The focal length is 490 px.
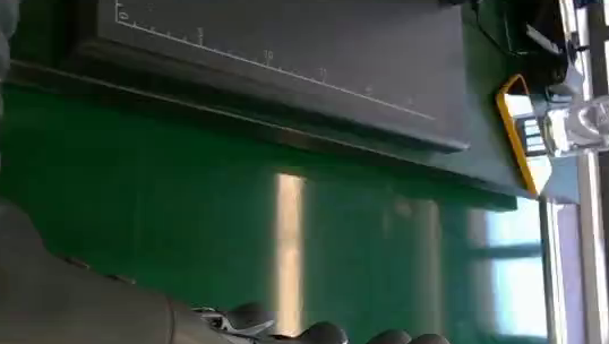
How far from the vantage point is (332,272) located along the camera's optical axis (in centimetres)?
45.4

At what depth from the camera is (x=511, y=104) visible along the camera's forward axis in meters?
0.64

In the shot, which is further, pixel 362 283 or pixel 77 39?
pixel 362 283

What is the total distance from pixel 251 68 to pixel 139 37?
74 millimetres

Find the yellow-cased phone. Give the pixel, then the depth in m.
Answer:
[514,140], 0.635 m

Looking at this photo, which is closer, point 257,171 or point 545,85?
point 257,171

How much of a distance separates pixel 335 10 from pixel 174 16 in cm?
14.4

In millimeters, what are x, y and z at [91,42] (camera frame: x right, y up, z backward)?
(-110, 67, -263)

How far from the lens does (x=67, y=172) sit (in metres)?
0.32

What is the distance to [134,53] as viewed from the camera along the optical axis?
0.905 ft

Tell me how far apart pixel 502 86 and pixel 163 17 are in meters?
0.50

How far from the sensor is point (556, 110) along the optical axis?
708 millimetres

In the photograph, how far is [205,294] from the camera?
0.36 meters

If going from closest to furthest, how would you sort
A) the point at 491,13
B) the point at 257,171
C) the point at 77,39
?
the point at 77,39
the point at 257,171
the point at 491,13

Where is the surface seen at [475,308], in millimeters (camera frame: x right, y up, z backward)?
(221, -176, -610)

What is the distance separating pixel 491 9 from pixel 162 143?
512 mm

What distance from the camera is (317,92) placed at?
0.36 metres

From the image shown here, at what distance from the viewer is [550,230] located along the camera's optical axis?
0.77m
